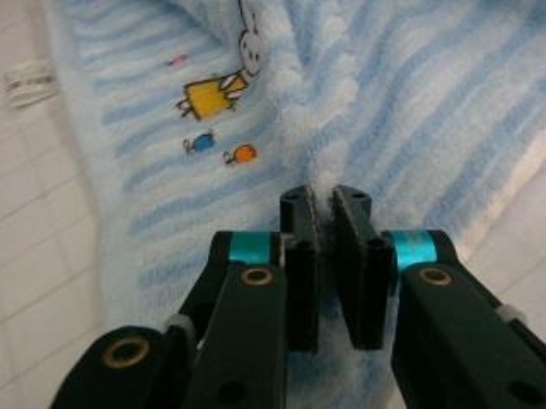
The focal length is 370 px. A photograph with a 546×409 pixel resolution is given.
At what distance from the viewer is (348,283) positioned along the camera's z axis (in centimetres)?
8.2

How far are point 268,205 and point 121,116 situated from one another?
0.281 ft

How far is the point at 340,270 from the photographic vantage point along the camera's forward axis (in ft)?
0.29

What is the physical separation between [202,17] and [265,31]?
2.07 inches

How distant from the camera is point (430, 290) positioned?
0.06 meters

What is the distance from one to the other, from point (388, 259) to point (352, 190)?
27 millimetres

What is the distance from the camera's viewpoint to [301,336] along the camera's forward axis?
7.7 centimetres

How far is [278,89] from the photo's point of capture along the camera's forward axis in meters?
0.12

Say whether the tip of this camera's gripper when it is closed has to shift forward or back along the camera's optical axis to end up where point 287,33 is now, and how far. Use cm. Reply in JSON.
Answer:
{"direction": "forward", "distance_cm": 2.0}

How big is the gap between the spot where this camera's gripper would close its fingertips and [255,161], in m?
0.03

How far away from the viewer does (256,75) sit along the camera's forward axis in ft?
0.44

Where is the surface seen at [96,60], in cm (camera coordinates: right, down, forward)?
(-8.2, -6.7, 17.3)

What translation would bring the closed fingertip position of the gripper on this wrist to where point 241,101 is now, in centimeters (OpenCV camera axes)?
(-2.3, -4.3, 2.0)

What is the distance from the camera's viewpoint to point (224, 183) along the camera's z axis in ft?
0.37

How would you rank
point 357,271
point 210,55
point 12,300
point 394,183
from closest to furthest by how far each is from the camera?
point 357,271
point 394,183
point 12,300
point 210,55

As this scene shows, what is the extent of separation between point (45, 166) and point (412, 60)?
15.0 cm

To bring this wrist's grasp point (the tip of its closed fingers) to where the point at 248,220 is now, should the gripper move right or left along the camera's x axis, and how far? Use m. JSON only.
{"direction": "left", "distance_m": 0.019}

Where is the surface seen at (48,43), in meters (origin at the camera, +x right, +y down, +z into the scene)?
(-0.111, -0.080, 0.186)

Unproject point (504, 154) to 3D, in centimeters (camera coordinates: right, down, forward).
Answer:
(7.5, -1.6, 11.8)

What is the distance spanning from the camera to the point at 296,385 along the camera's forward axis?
0.280 feet

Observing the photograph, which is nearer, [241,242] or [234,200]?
[241,242]

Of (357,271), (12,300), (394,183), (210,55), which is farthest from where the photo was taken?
(210,55)

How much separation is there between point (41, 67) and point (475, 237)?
0.649ft

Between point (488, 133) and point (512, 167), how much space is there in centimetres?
1.5

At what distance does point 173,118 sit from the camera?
0.14 m

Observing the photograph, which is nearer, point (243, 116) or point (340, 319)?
point (340, 319)

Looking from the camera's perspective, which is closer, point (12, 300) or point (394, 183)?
point (394, 183)
